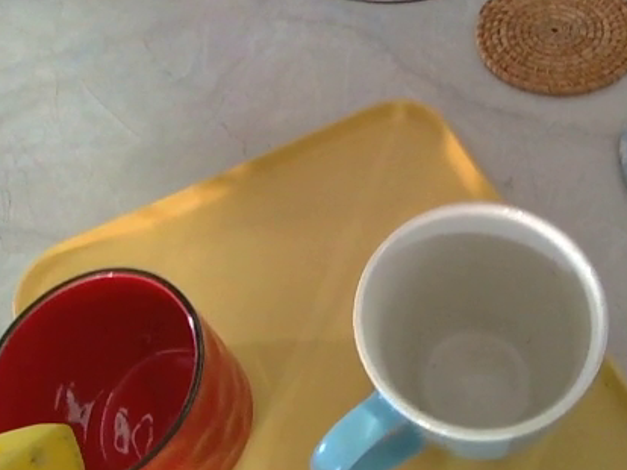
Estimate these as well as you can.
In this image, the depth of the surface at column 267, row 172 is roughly 36.7 cm.
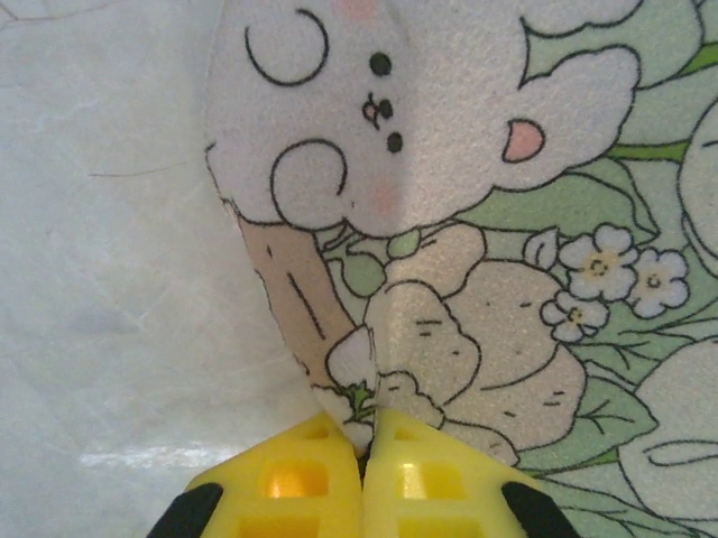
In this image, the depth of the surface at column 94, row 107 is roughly 8.0 cm.
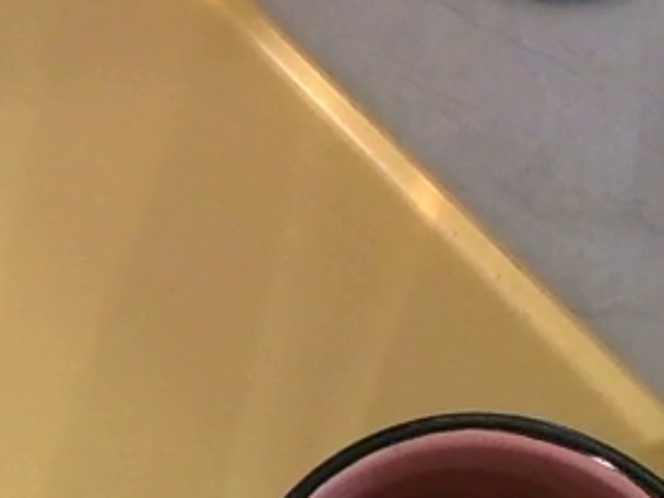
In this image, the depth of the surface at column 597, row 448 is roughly 15.8 cm.
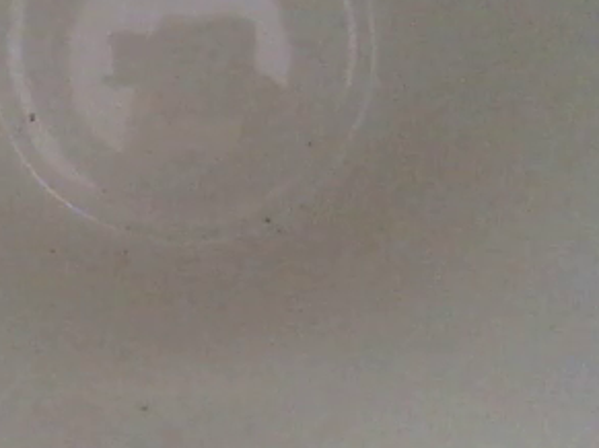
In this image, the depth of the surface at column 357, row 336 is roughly 13.2 cm.
